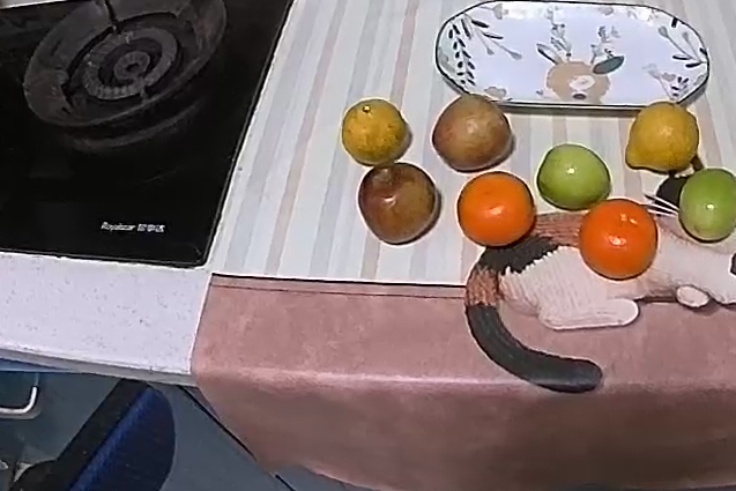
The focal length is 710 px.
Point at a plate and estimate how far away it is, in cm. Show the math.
Pixel: (558, 56)
Endpoints: (435, 51), (708, 59)
Apparent size = √((708 − 435)² + (59 − 51)²) = 273 px
True size ≈ 28.0 cm
Distance = focal length × true size / apparent size = 710 × 28.0 / 273 = 72.8 cm
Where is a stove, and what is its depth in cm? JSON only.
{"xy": [76, 128], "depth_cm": 64.9}
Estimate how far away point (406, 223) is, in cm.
56.8
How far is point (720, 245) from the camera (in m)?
0.579
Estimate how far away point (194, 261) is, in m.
0.585
